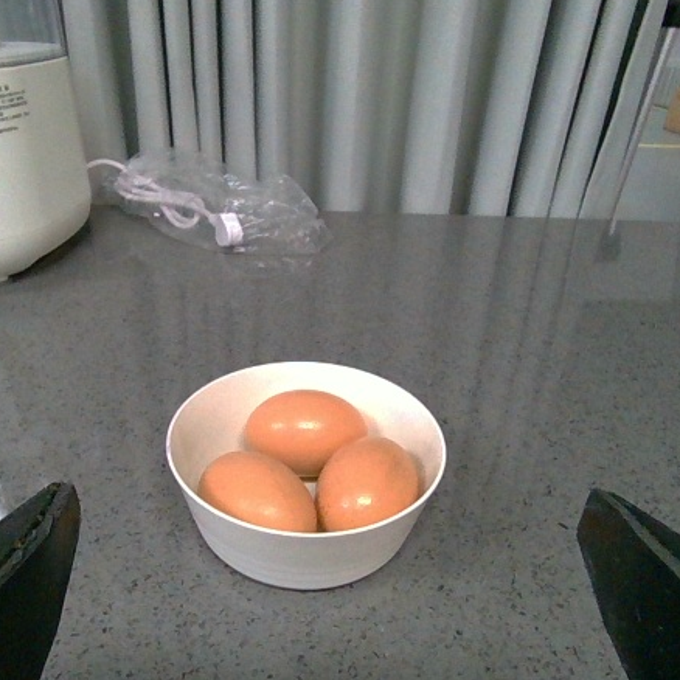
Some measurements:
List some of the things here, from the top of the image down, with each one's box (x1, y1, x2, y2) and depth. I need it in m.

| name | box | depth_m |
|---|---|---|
| clear plastic bag | [104, 149, 331, 256] | 0.623 |
| white power cable | [87, 158, 244, 247] | 0.625 |
| white bowl | [166, 362, 446, 590] | 0.294 |
| brown egg | [244, 390, 368, 477] | 0.283 |
| brown egg | [317, 438, 421, 531] | 0.246 |
| brown egg | [197, 452, 317, 533] | 0.245 |

